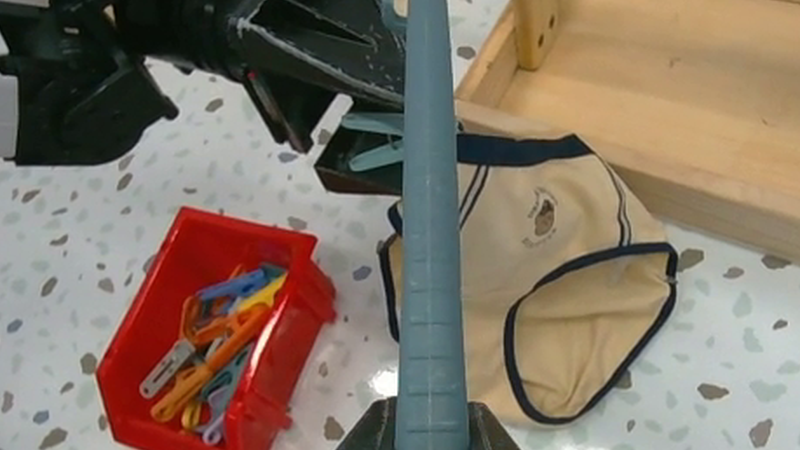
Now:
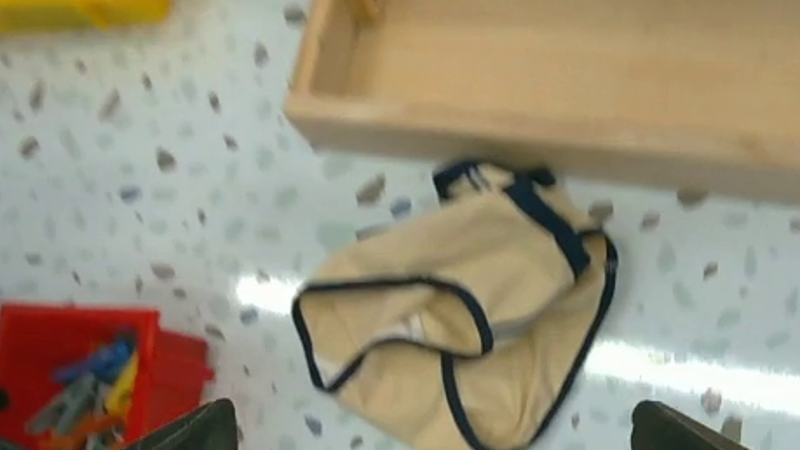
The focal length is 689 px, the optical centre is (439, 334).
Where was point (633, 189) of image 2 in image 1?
[725, 244]
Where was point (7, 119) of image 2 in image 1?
[204, 79]
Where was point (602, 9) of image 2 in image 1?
[728, 97]
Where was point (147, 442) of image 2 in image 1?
on the gripper
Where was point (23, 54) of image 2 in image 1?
hidden
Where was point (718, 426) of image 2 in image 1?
out of view
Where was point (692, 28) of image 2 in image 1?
out of view
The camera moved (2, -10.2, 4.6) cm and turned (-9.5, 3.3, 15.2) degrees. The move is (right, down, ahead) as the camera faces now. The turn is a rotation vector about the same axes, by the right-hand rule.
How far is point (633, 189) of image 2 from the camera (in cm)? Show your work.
In image 1: (725, 244)
Lens distortion: small
With the camera's turn undone = (725, 244) rotated by (9.5, -3.3, -15.2) degrees = (642, 59)
Disparity in y = 59 − 189 = -130 px
Pixels from centre = 59 − 334 = -275 px
Depth = (focal length × move down − pixels from centre × move ahead) / disparity = (689 × (-10.2) − (-275) × 4.6) / (-130) = (-7027.8 − (-1265)) / (-130) = -5762.8 / (-130) = 44.3 cm
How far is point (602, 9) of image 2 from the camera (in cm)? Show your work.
In image 1: (728, 97)
Lens distortion: small
With the camera's turn undone = (728, 97) rotated by (9.5, -3.3, -15.2) degrees = (613, -101)
Disparity in y = -101 − 9 = -110 px
Pixels from centre = -101 − 334 = -435 px
Depth = (focal length × move down − pixels from centre × move ahead) / disparity = (689 × (-10.2) − (-435) × 4.6) / (-110) = (-7027.8 − (-2001)) / (-110) = -5026.8 / (-110) = 45.7 cm
